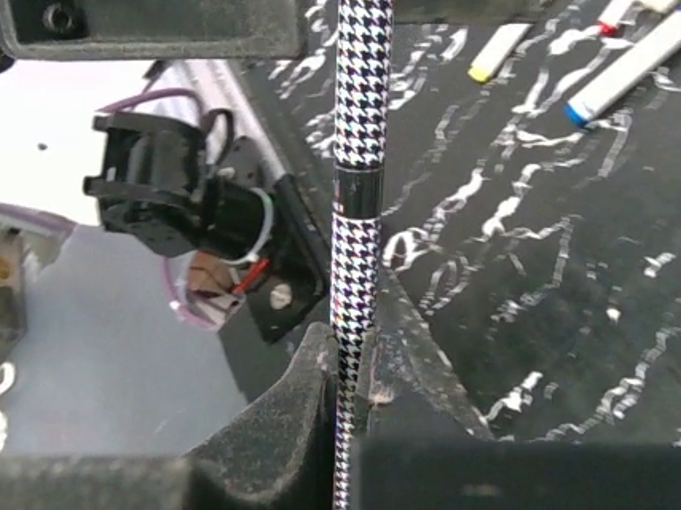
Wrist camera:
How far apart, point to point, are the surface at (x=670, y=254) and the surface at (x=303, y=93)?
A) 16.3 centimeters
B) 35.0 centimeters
B) 35.0 centimeters
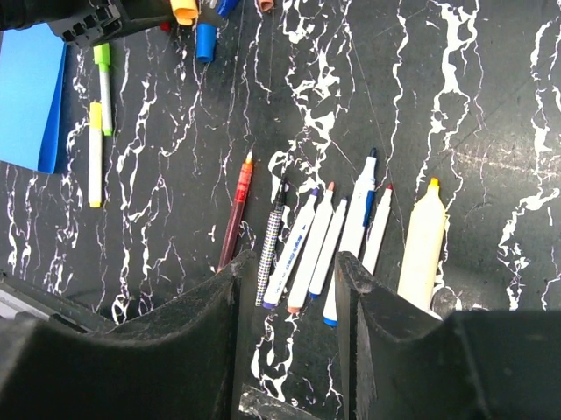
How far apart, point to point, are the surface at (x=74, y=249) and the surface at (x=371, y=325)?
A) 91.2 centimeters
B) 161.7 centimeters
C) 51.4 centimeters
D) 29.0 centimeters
C) 51.4 centimeters
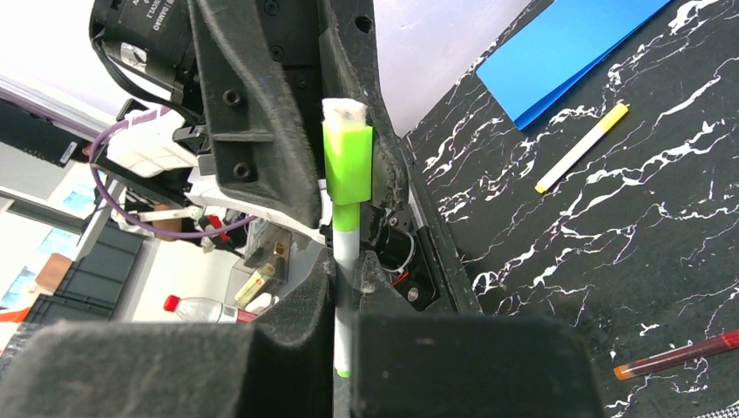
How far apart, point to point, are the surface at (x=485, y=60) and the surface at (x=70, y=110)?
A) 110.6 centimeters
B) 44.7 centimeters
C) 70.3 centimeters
C) 70.3 centimeters
